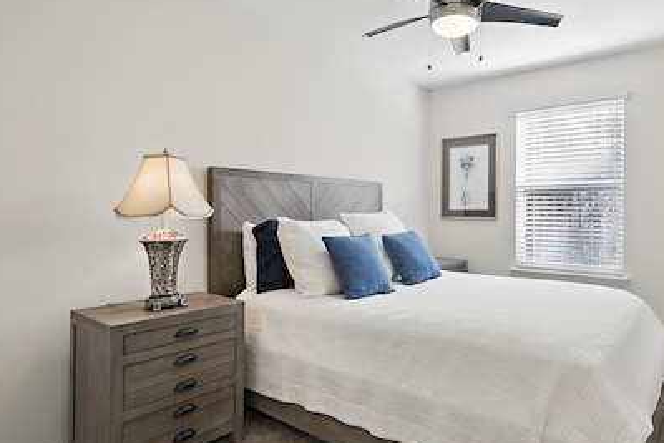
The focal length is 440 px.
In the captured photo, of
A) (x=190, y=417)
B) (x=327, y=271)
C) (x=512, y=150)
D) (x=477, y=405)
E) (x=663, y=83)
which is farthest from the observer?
(x=512, y=150)

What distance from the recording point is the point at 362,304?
2.38m

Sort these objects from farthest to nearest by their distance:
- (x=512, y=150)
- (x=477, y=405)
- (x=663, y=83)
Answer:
(x=512, y=150) → (x=663, y=83) → (x=477, y=405)

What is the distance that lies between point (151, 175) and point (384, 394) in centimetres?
152

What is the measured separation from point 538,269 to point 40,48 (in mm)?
3955

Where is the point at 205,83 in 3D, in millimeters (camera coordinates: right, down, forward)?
(-788, -889, 2915)

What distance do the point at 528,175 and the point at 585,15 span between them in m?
1.58

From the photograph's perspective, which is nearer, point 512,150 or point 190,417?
point 190,417

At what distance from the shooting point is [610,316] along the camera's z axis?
6.40 ft

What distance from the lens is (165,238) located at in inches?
91.3

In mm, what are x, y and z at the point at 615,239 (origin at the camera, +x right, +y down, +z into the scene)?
(2466, 159, 3501)

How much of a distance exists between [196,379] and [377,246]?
1.43 m

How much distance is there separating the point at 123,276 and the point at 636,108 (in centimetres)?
396

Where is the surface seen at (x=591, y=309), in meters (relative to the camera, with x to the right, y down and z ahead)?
(1.31, 0.44, 2.05)

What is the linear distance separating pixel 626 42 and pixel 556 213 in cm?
154

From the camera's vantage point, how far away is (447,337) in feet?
6.05

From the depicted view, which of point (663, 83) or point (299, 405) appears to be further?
point (663, 83)

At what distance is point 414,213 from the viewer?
467cm

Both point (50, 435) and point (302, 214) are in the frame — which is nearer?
point (50, 435)

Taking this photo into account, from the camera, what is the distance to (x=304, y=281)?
105 inches

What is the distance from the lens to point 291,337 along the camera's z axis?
2427 mm

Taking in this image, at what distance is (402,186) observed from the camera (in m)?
4.53

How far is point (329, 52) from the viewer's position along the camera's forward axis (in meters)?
3.73
